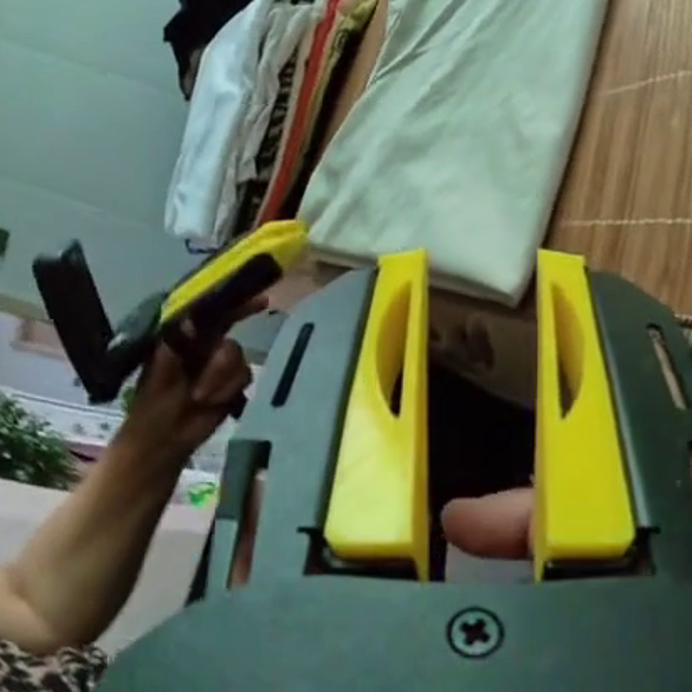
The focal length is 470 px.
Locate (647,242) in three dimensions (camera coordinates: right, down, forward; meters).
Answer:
(0.117, -0.039, 0.154)

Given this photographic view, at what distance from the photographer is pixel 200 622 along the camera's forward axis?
0.06 m

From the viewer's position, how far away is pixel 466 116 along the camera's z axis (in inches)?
11.11

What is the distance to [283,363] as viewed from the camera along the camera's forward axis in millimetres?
95

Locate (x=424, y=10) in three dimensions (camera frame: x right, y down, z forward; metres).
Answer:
(0.056, -0.315, 0.368)

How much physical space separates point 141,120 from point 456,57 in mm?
2075

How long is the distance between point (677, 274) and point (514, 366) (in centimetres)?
13.3

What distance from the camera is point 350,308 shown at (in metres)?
0.10

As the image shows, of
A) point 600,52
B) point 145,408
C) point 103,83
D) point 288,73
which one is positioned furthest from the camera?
point 103,83

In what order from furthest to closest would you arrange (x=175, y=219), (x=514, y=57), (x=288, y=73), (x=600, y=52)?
(x=175, y=219) > (x=288, y=73) > (x=514, y=57) > (x=600, y=52)

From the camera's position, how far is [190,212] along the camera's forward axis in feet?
2.14

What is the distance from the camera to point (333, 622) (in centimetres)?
5.4

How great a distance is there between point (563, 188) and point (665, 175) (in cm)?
6.1

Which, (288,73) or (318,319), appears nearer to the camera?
(318,319)

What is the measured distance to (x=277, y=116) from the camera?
1.966 feet

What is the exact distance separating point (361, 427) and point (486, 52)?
30.7cm

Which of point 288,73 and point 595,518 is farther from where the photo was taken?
point 288,73

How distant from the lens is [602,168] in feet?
0.59

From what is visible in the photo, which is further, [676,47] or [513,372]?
[513,372]

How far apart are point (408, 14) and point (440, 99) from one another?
155 millimetres

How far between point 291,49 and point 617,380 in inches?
25.38

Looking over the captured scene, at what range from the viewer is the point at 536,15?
9.21 inches

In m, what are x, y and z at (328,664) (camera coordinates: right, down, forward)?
(-0.004, 0.037, 0.050)
